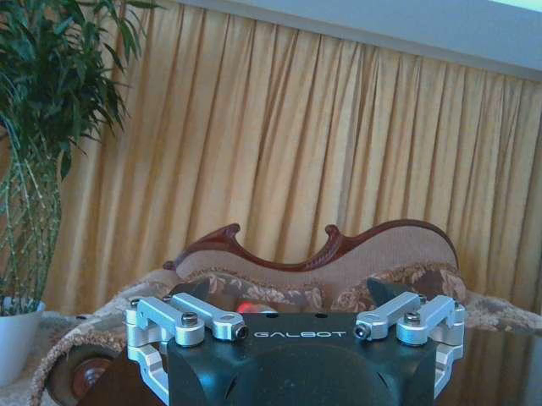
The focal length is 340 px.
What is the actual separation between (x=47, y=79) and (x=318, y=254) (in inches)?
63.63

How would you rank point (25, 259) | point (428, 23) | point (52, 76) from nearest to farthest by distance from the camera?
point (52, 76), point (25, 259), point (428, 23)

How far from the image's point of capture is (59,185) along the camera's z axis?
7.081ft

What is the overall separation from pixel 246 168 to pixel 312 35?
1111 millimetres

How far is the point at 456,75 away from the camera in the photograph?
2.601m

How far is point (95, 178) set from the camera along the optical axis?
2270mm

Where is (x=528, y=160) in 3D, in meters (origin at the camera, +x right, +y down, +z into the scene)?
(2.071, -0.382, 2.667)

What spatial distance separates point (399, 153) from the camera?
256.0 cm

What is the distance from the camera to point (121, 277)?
2304mm

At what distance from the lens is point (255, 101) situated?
2.392 meters

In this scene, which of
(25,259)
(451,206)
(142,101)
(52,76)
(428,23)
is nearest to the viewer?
(52,76)

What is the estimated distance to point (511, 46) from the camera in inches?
83.66

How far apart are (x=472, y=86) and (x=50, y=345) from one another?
11.236 feet

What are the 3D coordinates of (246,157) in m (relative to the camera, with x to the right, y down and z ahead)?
(-0.185, -0.355, 2.381)

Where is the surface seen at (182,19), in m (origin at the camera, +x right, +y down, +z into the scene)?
(-0.631, -1.334, 2.342)

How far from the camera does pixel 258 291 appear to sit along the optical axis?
1.624m

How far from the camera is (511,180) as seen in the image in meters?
2.666

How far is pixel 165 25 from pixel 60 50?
996 millimetres

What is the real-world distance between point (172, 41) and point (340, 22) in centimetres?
116.5

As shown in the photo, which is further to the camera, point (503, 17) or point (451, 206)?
point (451, 206)

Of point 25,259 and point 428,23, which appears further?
point 428,23

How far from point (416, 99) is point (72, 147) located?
2496mm

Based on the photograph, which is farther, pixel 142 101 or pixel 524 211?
pixel 524 211
